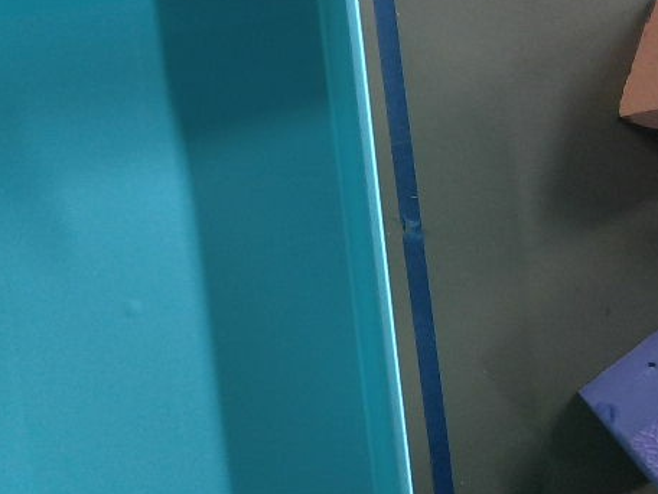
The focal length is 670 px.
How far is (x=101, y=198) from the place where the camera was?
1.075 ft

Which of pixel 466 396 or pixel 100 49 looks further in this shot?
pixel 466 396

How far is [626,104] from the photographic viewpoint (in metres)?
0.318

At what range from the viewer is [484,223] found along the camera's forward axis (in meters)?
0.332

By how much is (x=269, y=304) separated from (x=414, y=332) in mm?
74

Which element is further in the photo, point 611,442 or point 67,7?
point 611,442

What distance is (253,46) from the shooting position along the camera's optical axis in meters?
0.318

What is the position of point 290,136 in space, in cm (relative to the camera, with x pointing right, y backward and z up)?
(-1.9, -32.4, 5.4)

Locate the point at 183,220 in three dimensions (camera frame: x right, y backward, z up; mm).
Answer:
(-72, -329, 13)

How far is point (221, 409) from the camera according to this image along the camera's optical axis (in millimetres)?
342

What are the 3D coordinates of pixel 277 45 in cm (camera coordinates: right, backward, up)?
(-2.5, -31.8, 9.7)

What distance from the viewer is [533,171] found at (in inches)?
12.92

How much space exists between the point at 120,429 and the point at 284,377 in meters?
0.089

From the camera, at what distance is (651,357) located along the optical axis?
12.85 inches

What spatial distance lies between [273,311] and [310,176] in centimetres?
6.9

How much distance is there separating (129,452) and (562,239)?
242mm

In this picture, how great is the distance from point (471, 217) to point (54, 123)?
21.0 cm

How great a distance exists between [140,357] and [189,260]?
0.183 feet

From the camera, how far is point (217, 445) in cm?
34.4

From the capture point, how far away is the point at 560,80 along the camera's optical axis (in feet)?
1.059
